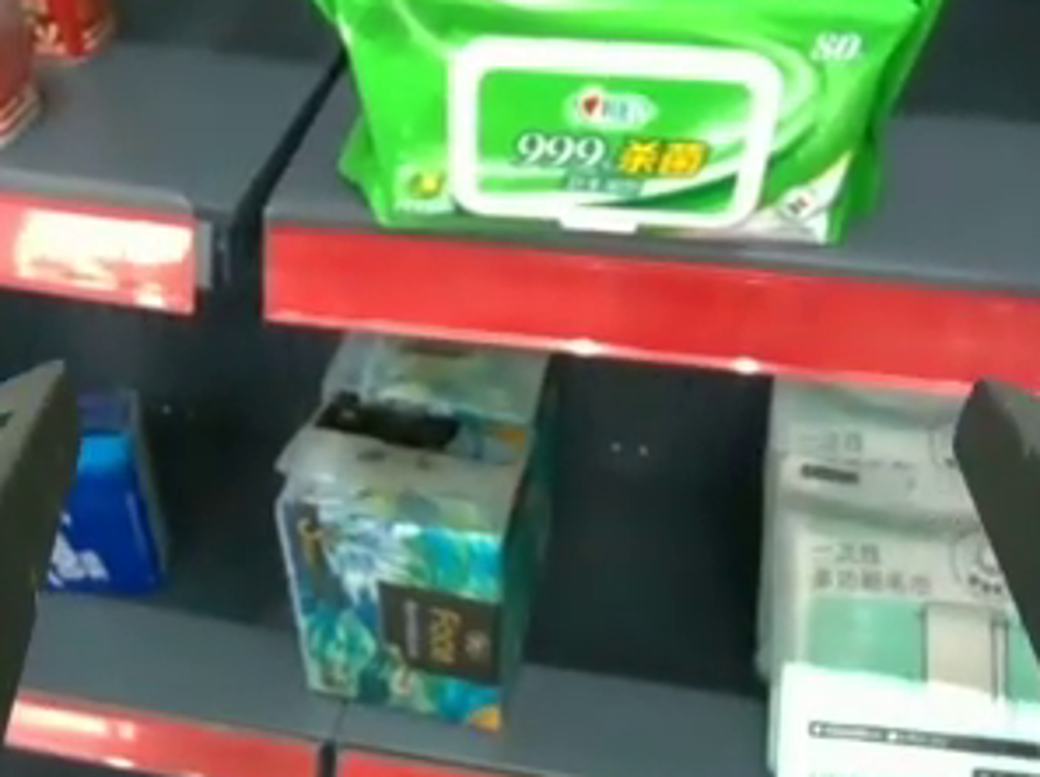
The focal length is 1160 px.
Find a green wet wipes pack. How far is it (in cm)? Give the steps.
Location: (625, 75)
Edges: (356, 71), (902, 87)
Size in the image = √((902 - 356)² + (87 - 71)²) = 546 px
Physical size ≈ 19.6 cm
Distance from the camera = focal length · physical size / size in the image = 1160 · 19.6 / 546 = 41.6 cm
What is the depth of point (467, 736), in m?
0.732
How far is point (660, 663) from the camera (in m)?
0.785
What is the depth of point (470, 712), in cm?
73.0
